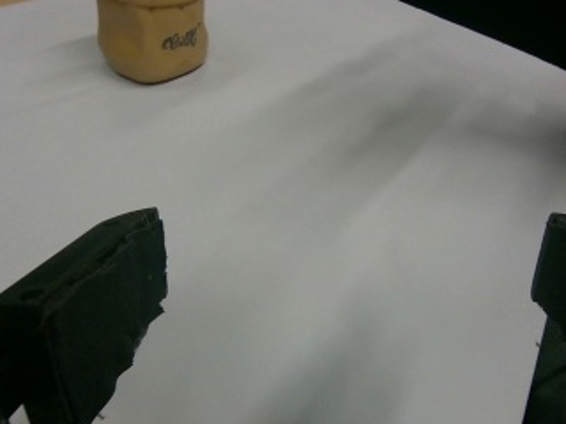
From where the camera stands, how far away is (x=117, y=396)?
0.527 feet

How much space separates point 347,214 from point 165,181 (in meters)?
0.116

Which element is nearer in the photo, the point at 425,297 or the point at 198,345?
the point at 198,345

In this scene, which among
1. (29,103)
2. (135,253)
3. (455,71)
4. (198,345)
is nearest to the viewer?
(135,253)

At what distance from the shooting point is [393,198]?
25.8 centimetres

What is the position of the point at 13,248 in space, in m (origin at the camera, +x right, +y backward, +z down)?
(-0.135, -0.201, 0.018)

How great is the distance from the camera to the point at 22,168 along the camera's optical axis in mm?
237

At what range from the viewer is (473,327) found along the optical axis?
0.199 meters

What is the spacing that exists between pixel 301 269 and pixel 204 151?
11.2 cm

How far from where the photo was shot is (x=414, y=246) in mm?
233

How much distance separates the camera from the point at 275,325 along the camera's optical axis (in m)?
0.188

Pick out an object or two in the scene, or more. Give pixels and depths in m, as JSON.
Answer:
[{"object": "holder", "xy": [151, 36], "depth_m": 0.283}]

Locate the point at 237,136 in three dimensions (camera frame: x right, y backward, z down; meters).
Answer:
(-0.032, -0.282, -0.055)

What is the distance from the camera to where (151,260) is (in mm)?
86

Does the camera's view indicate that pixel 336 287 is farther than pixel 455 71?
No

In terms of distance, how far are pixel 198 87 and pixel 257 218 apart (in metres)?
0.146

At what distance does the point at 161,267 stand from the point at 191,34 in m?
0.267

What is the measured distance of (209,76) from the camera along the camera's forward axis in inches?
13.04
